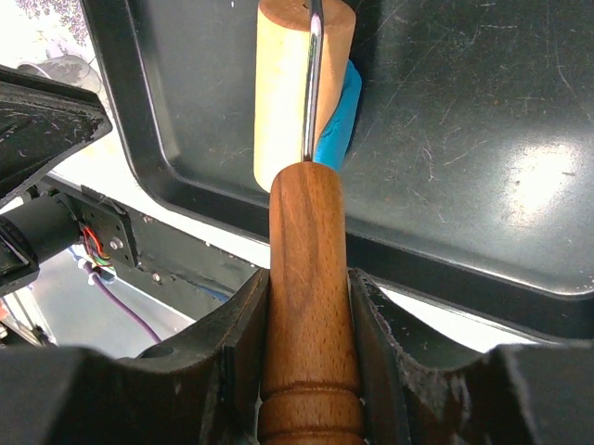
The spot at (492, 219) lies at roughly 21 centimetres from the camera.
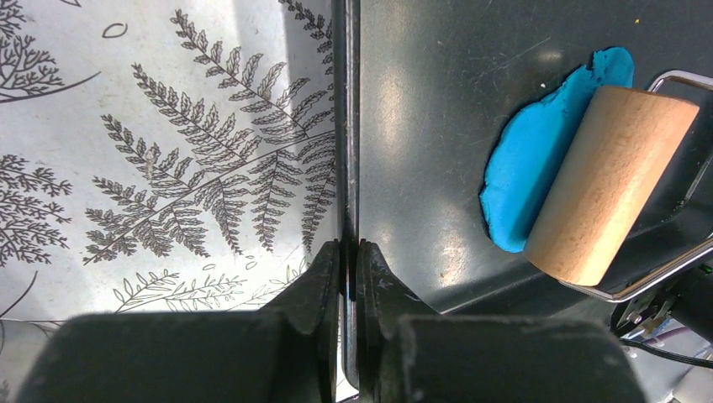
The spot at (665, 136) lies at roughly 16 centimetres from the camera.
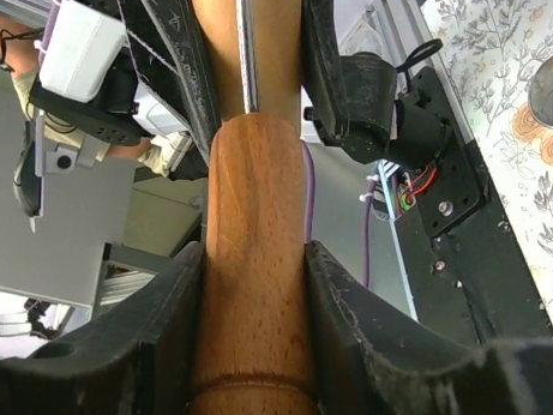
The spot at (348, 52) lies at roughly 79 centimetres from the camera.
